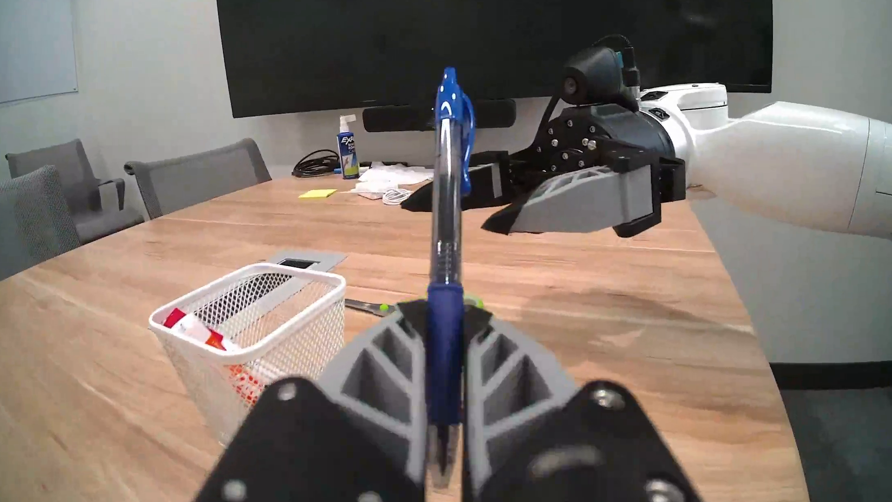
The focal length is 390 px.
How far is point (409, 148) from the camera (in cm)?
134.8
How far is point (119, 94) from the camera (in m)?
1.75
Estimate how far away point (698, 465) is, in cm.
21.6
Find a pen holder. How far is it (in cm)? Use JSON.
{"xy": [291, 278], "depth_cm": 28.4}
